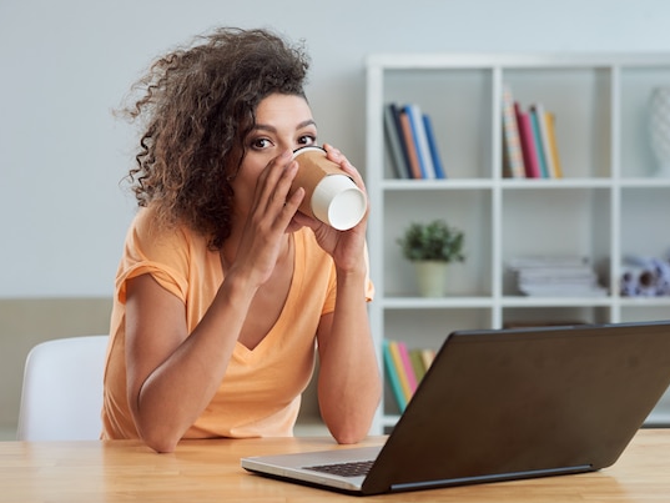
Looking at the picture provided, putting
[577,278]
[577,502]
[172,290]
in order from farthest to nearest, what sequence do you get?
[577,278] → [172,290] → [577,502]

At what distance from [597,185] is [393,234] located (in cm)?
73

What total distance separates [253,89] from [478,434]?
720mm

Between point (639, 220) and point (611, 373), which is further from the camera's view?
point (639, 220)

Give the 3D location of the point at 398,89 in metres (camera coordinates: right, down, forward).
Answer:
(0.23, -0.58, 3.77)

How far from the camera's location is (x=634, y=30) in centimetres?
383

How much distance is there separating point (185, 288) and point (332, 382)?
0.26m

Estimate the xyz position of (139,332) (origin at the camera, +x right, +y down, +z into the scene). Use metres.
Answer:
(-0.28, 0.11, 1.50)

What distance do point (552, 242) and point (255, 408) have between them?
2.37 metres

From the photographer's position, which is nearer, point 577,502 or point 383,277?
point 577,502

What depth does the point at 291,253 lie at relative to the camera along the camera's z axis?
1.72m

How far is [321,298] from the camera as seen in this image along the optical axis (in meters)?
1.68

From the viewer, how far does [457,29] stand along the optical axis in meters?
3.80

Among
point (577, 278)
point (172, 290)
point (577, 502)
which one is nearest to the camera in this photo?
point (577, 502)

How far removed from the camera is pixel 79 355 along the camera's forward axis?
73.3 inches

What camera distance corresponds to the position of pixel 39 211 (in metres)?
3.77

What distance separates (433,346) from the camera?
3.84m

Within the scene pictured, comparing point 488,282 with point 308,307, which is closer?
point 308,307

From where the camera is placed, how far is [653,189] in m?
3.83

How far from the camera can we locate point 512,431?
1.11 m

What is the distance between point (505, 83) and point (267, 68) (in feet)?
7.44

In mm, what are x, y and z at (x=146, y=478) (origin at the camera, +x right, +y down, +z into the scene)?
(-210, 253, 1186)

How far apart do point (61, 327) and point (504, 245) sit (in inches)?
62.1
